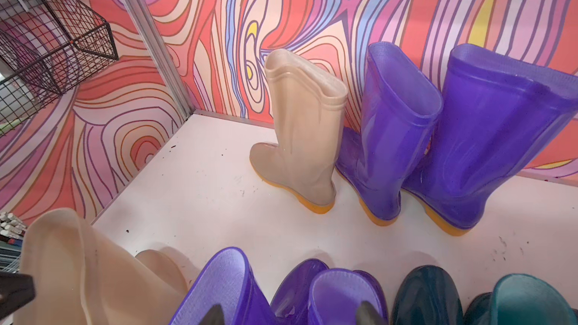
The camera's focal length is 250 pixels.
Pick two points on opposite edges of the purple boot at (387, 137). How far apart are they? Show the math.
True span ≈ 26.1 cm
Edge pixels: (365, 211), (410, 60)
Span in the image = √((410 - 365)² + (211 - 60)²) = 158 px
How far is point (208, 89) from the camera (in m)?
0.77
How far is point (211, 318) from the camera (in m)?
0.08
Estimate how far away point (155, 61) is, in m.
0.72
